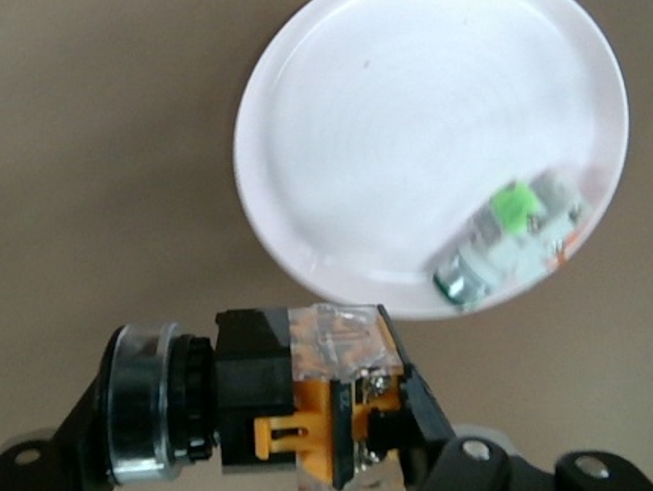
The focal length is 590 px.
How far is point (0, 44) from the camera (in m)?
0.29
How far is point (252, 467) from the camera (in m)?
0.13
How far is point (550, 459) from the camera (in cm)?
39.3
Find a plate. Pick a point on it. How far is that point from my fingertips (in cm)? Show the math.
Where the fingertips would meet: pixel (260, 385), depth ≈ 16.4 cm
Plate: pixel (439, 78), depth ≈ 28.4 cm
Forward = object depth - fingertip depth = 28.4 - 16.4 = 12.0 cm
Right of the fingertips ≈ 7.8 cm
Down from the fingertips ≈ -10.5 cm
Straight-line distance = sqrt(forward^2 + right^2 + down^2) = sqrt(12.0^2 + 7.8^2 + (-10.5)^2) = 17.8 cm
